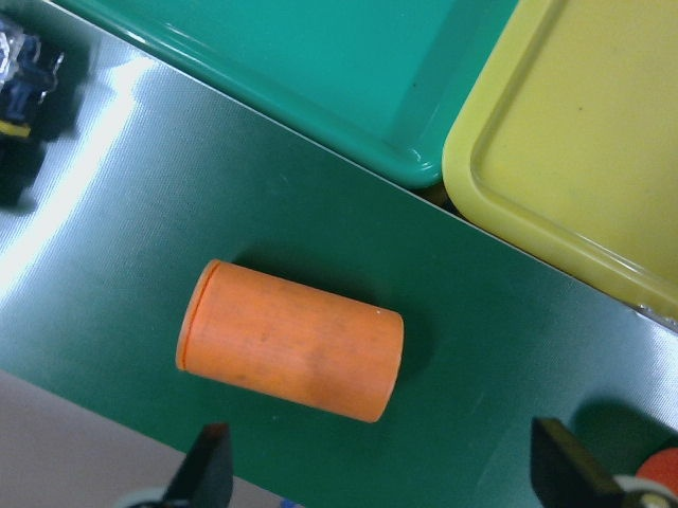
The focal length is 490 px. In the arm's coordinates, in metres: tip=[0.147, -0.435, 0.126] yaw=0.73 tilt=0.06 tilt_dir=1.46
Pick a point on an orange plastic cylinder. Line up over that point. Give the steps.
Orange plastic cylinder: at (260, 332)
Where the gripper would land: (369, 402)
Gap right in the picture ≈ -0.040 m
Gap up in the picture ≈ 0.028 m
Picture right, in the arm's axes = (cos(yaw), sin(yaw)) = (cos(0.73), sin(0.73)) = (0.745, 0.667)
Picture up, in the arm's axes = (-sin(yaw), cos(yaw)) = (-0.667, 0.745)
Move = gap right · picture right + gap up · picture up = -0.040 · (0.745, 0.667) + 0.028 · (-0.667, 0.745) = (-0.048, -0.006) m
Goal = tip + move = (0.147, -0.435) + (-0.048, -0.006) = (0.099, -0.441) m
Distance to move = √((-0.048)² + (-0.006)²) = 0.048 m
Lined up already (within 0.02 m)? 0.048 ≥ 0.02, so no
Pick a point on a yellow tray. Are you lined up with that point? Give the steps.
Yellow tray: at (561, 153)
Where the gripper would land: (369, 402)
Gap right in the picture ≈ 0.120 m
Gap up in the picture ≈ 0.103 m
Picture right, in the arm's axes = (cos(yaw), sin(yaw)) = (cos(0.73), sin(0.73)) = (0.745, 0.667)
Picture up, in the arm's axes = (-sin(yaw), cos(yaw)) = (-0.667, 0.745)
Move = gap right · picture right + gap up · picture up = 0.120 · (0.745, 0.667) + 0.103 · (-0.667, 0.745) = (0.021, 0.157) m
Goal = tip + move = (0.147, -0.435) + (0.021, 0.157) = (0.168, -0.278) m
Distance to move = √(0.021² + 0.157²) = 0.158 m
Lined up (within 0.02 m)? 0.158 ≥ 0.02, so no
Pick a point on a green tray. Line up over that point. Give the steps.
Green tray: at (371, 78)
Where the gripper would land: (369, 402)
Gap right in the picture ≈ 0.012 m
Gap up in the picture ≈ 0.146 m
Picture right, in the arm's axes = (cos(yaw), sin(yaw)) = (cos(0.73), sin(0.73)) = (0.745, 0.667)
Picture up, in the arm's axes = (-sin(yaw), cos(yaw)) = (-0.667, 0.745)
Move = gap right · picture right + gap up · picture up = 0.012 · (0.745, 0.667) + 0.146 · (-0.667, 0.745) = (-0.088, 0.117) m
Goal = tip + move = (0.147, -0.435) + (-0.088, 0.117) = (0.059, -0.318) m
Distance to move = √((-0.088)² + 0.117²) = 0.146 m
Lined up already (within 0.02 m)? 0.146 ≥ 0.02, so no
